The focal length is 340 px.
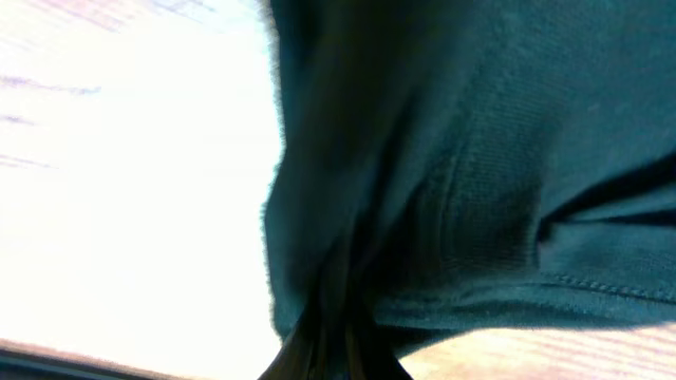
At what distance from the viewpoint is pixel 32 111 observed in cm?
14.4

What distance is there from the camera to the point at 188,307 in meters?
0.210

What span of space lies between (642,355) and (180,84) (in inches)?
13.51

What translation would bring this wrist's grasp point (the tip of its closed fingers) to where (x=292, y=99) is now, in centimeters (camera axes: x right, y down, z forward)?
(-1.8, -7.3, 5.4)

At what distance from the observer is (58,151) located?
6.07 inches

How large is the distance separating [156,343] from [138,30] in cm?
19.6

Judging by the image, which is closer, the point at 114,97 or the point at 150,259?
the point at 114,97

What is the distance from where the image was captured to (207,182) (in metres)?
0.164

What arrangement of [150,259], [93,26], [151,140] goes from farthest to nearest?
[150,259] → [151,140] → [93,26]

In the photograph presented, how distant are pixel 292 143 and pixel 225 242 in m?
0.069

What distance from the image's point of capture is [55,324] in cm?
21.5

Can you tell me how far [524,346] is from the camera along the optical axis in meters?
0.235

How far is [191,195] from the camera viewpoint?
168 mm

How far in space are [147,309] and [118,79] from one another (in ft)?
0.465

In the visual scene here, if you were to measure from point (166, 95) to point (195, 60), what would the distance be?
2.1 cm

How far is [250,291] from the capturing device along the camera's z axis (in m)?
0.204

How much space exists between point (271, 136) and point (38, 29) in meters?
0.095

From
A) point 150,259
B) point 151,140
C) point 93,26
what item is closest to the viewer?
point 93,26

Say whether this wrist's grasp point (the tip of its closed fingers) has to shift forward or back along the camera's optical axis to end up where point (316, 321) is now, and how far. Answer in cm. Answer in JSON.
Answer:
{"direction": "back", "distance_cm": 2.0}

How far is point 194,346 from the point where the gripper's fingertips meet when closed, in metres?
0.181

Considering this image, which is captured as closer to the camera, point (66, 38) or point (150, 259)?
point (66, 38)

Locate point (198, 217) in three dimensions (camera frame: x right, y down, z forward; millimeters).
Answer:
(-70, 15, 175)

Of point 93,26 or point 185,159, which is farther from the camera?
point 185,159

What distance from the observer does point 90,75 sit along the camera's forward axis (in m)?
0.137

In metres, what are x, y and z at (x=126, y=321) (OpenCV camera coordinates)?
(-0.132, 0.084, 0.215)

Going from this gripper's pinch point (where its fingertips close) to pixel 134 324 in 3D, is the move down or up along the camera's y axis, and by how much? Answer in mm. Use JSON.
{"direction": "down", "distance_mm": 52}

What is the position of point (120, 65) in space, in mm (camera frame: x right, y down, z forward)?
(-86, -49, 136)
